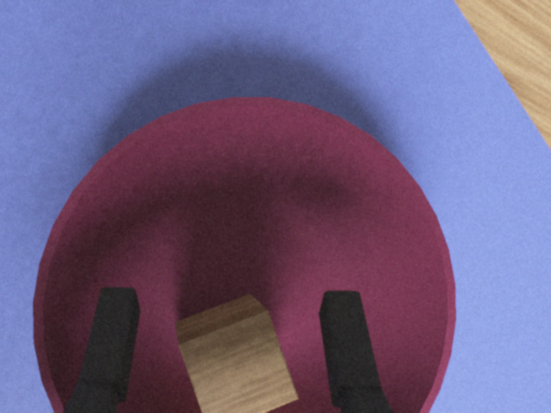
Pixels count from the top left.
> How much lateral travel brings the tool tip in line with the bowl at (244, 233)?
right 0.6 centimetres
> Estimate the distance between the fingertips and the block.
roughly 1.9 centimetres
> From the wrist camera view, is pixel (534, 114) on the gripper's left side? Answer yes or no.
no
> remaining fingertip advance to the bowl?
roughly 3.9 centimetres
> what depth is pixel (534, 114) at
roughly 19.9 centimetres
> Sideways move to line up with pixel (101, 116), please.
left 4.9 centimetres
